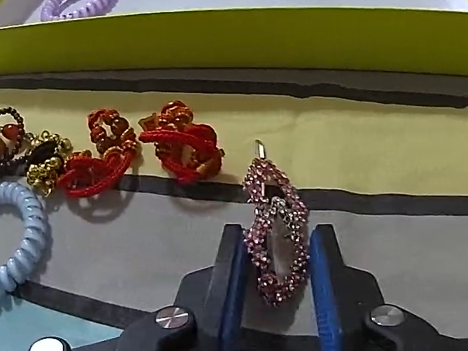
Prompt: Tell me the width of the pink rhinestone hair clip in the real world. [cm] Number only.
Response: 1.8

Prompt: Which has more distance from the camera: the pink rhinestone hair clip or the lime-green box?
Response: lime-green box

